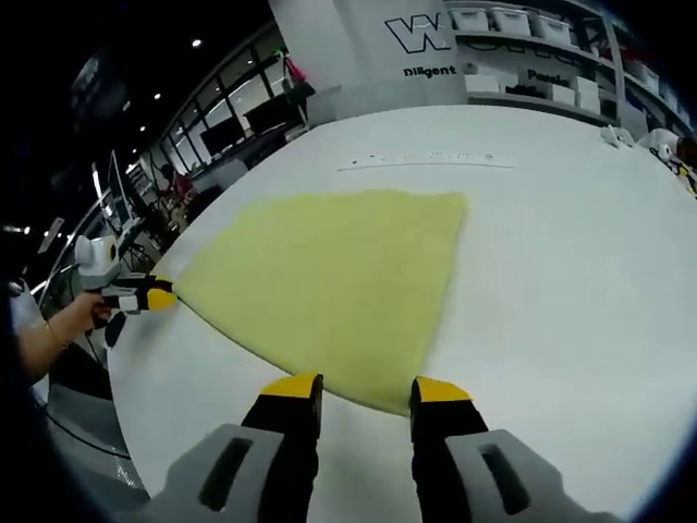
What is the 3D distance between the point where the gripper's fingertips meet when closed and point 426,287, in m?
0.066

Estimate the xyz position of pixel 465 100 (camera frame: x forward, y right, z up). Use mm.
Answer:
(1250, 792, 1313)

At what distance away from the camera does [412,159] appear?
32.7 centimetres

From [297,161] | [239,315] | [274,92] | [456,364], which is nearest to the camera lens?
[456,364]

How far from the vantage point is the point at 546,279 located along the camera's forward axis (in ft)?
0.434

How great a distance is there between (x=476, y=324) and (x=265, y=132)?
2603 millimetres

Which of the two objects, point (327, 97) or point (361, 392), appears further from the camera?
point (327, 97)

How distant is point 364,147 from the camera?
437mm

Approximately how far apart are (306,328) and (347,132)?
2.130 feet

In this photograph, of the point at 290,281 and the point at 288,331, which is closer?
the point at 288,331

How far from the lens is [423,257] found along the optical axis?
0.588 feet

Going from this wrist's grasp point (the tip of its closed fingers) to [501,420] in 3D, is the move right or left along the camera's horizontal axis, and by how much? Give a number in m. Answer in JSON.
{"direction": "right", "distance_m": 0.064}

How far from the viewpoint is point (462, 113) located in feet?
1.693

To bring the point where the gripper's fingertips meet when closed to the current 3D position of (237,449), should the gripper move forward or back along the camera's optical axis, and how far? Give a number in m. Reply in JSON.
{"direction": "back", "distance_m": 0.080}

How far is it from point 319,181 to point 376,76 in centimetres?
235.0

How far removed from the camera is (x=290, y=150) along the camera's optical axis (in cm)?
66.9

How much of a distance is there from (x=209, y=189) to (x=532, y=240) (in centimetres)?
282.9

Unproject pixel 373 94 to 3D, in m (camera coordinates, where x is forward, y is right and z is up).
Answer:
(0.806, 0.051, 0.807)

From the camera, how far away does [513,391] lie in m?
0.096

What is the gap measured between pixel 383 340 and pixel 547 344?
109 mm

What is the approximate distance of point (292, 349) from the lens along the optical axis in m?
0.159

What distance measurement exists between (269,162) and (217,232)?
386 millimetres

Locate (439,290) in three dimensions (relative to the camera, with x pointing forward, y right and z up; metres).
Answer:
(0.155, 0.055, -0.012)

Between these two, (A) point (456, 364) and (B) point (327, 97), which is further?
(B) point (327, 97)

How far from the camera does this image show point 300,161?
0.509 metres

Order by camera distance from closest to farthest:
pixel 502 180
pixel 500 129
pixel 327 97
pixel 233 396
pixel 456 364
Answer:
pixel 456 364
pixel 233 396
pixel 502 180
pixel 500 129
pixel 327 97

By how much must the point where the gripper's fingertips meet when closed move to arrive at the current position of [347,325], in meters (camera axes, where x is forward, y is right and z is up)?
(0.032, -0.021, 0.018)
